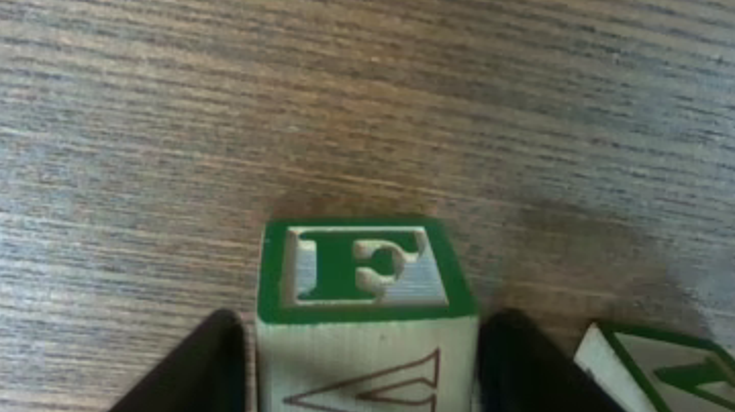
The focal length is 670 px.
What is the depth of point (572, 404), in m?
0.065
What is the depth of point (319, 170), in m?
0.109
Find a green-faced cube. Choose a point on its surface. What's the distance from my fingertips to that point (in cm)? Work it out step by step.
Where the fingertips would meet: pixel (367, 344), depth ~ 9.5 cm
Green-faced cube: pixel (364, 298), depth ~ 9.1 cm
Forward = object depth - fingertip depth = 9.1 - 9.5 = -0.4 cm
Right of the fingertips ~ 0.0 cm
Down from the fingertips ~ -0.8 cm
Straight-line distance = sqrt(forward**2 + right**2 + down**2) = sqrt((-0.4)**2 + 0.0**2 + (-0.8)**2) = 0.9 cm
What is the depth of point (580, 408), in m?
0.064
